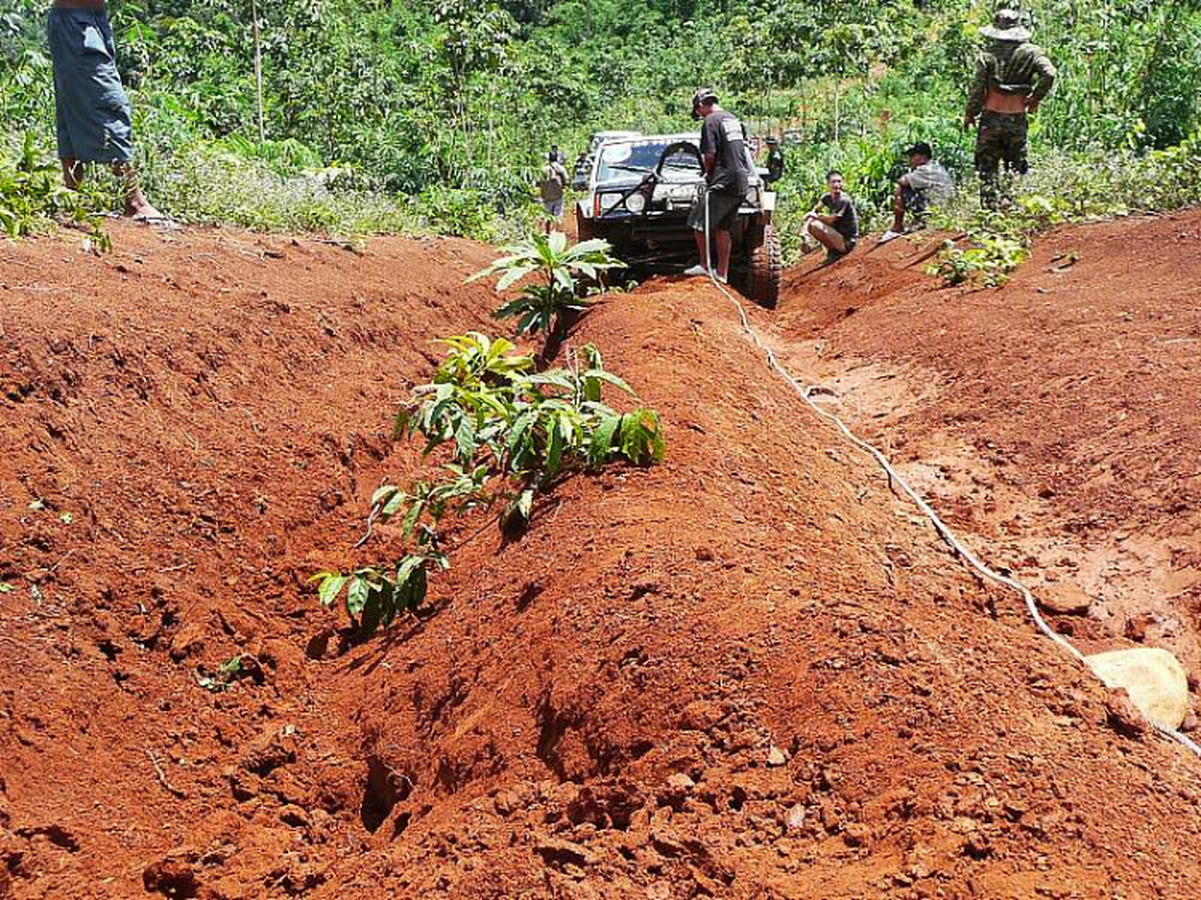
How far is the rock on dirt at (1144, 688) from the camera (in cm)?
294.1
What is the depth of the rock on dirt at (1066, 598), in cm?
365.2
